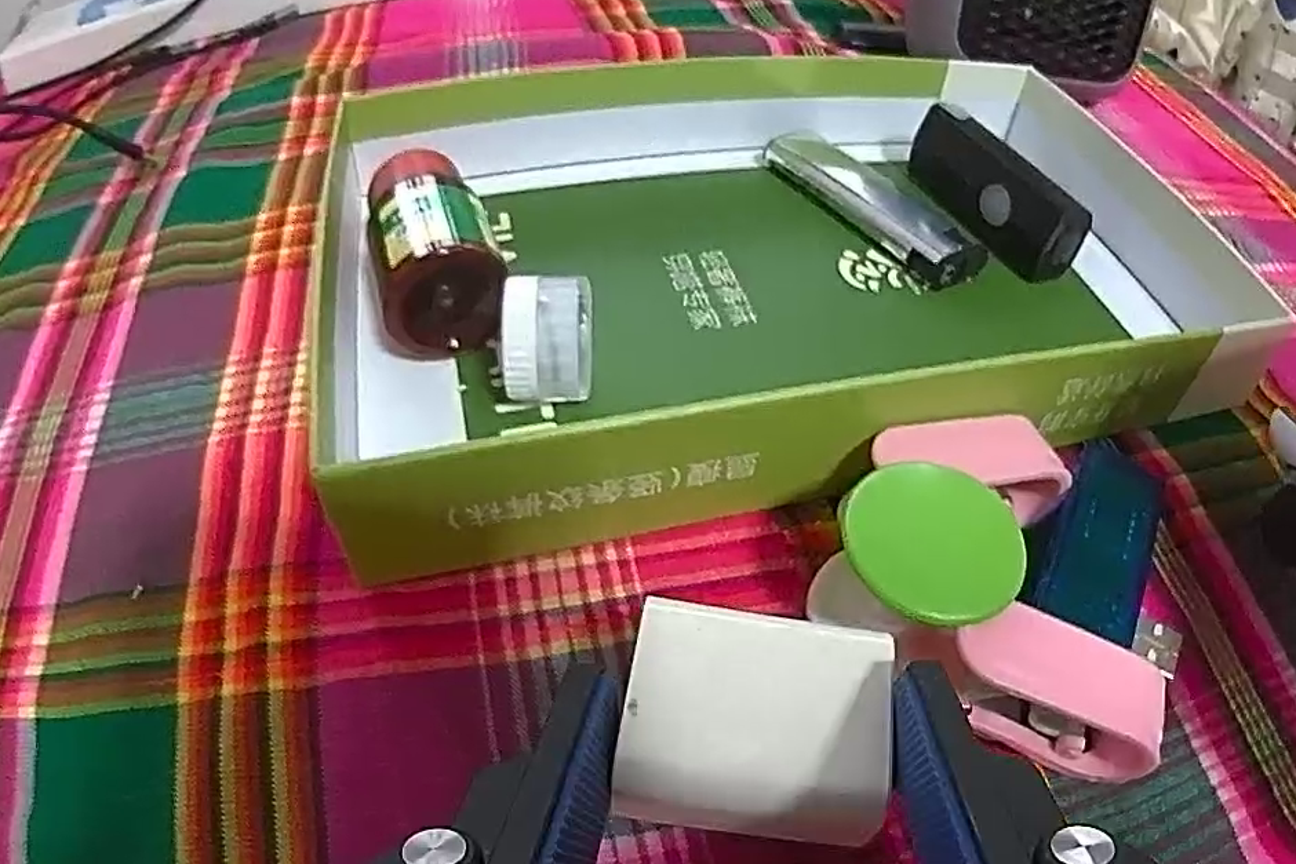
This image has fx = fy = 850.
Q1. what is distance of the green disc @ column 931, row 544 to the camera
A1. 14.1 cm

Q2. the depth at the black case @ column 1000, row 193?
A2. 24.1 cm

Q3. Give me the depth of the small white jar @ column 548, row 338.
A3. 17.0 cm

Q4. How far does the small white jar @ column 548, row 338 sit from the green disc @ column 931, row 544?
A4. 8.7 cm

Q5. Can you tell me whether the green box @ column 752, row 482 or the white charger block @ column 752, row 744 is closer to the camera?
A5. the white charger block

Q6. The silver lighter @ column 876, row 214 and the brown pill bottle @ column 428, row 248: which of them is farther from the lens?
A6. the silver lighter

